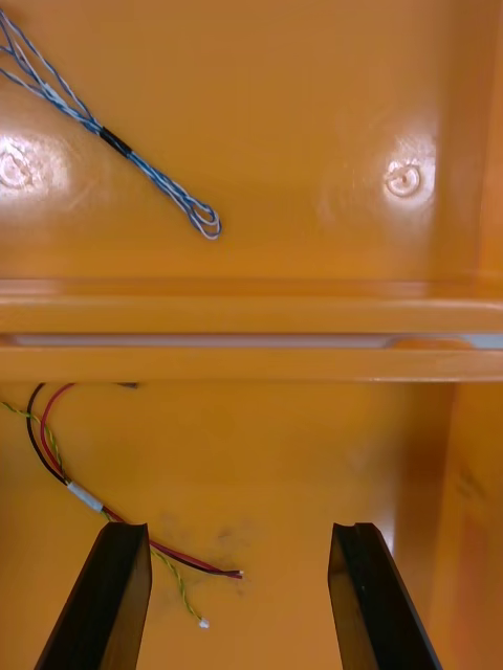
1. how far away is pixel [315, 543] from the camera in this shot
25.5 cm
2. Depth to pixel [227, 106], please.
21.2 cm
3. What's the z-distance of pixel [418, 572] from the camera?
26.4 cm
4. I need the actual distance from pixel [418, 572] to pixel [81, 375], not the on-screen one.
24.5 cm
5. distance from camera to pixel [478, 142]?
22.4 cm
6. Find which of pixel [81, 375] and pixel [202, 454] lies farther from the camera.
Pixel [202, 454]
